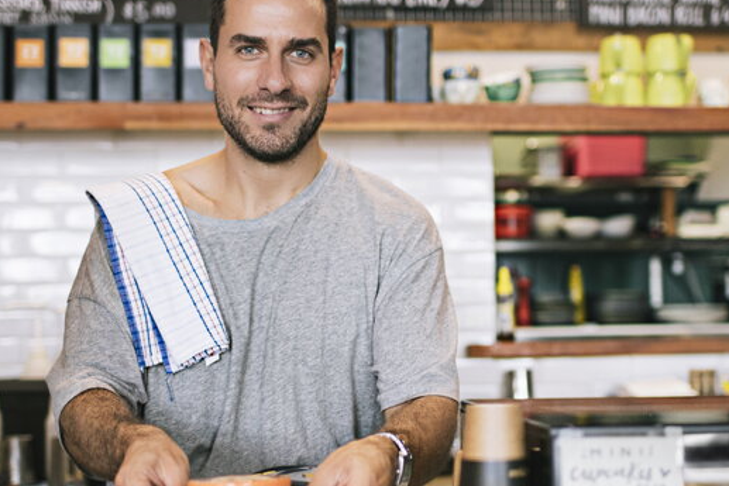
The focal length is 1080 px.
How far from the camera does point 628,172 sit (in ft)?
16.6

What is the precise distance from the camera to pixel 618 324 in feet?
15.9

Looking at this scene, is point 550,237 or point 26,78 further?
point 550,237

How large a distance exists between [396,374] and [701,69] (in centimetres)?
306

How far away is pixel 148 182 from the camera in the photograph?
172 cm

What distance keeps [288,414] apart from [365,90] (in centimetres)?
211

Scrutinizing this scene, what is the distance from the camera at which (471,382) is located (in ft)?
12.8

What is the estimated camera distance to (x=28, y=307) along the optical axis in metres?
3.64

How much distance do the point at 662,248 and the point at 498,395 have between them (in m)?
1.65

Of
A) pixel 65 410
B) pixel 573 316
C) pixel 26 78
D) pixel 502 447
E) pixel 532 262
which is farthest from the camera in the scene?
pixel 532 262

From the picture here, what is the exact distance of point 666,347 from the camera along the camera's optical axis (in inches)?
151

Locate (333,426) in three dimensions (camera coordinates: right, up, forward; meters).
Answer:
(-0.05, -0.30, 1.74)

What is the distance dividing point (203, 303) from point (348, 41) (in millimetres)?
2140

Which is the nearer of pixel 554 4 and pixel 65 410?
pixel 65 410

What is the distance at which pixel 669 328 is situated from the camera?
4618mm

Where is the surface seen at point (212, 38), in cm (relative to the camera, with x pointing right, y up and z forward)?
(-26, 35, 186)

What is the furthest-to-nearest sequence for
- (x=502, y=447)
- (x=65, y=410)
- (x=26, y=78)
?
1. (x=26, y=78)
2. (x=65, y=410)
3. (x=502, y=447)

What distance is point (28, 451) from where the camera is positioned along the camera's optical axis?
3303mm

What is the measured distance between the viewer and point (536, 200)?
5.66 meters

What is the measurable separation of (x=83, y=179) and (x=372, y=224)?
7.70 feet

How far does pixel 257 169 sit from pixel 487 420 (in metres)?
0.78

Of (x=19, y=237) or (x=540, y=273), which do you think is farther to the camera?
(x=540, y=273)

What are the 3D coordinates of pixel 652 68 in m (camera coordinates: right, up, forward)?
(1.02, 0.62, 3.84)
